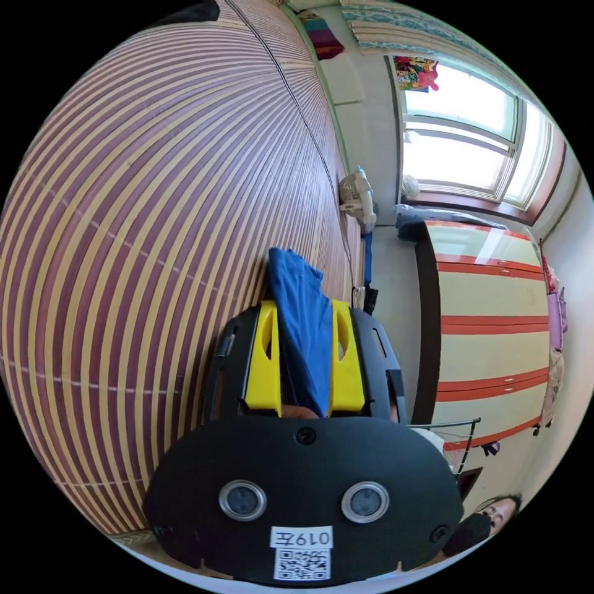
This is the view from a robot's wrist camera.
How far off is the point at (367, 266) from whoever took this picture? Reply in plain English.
In this image, the depth of the point at (367, 266) is roughly 3.23 metres.
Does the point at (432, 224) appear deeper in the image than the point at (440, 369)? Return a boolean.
true
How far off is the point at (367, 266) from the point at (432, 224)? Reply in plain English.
The point at (367, 266) lies at a distance from the point at (432, 224) of about 1.46 metres.
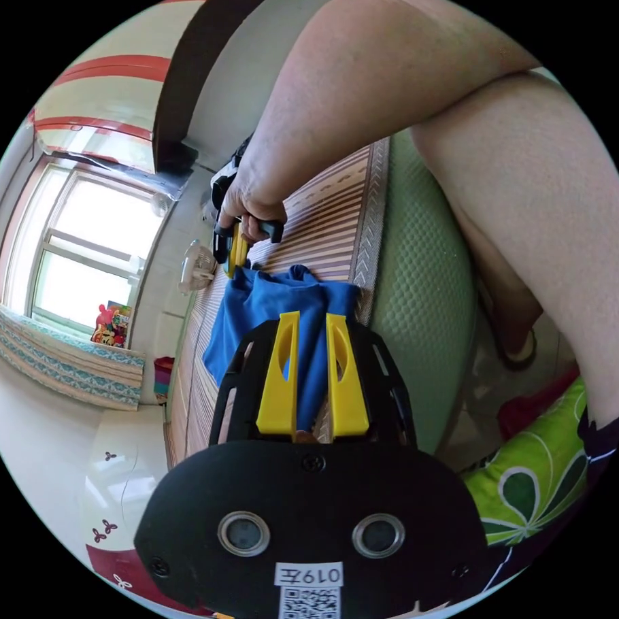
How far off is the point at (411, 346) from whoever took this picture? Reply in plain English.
In this image, the depth of the point at (411, 346) is roughly 0.24 metres.
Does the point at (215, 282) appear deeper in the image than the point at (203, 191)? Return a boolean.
false
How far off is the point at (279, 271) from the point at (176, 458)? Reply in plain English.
The point at (279, 271) lies at a distance from the point at (176, 458) of about 2.24 metres.
